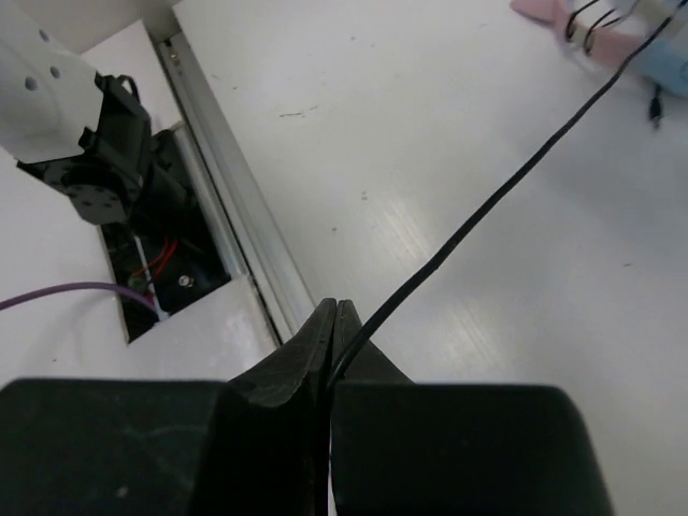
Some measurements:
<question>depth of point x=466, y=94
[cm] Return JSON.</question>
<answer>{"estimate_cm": 38.9}</answer>
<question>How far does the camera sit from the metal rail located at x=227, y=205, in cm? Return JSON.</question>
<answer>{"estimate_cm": 41.2}</answer>
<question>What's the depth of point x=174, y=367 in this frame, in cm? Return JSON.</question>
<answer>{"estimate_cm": 36.1}</answer>
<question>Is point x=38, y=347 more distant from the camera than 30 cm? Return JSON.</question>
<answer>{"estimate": true}</answer>
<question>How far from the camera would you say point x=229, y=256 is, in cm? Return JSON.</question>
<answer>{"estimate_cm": 38.6}</answer>
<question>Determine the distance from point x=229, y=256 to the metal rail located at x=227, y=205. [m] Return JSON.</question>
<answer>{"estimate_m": 0.056}</answer>
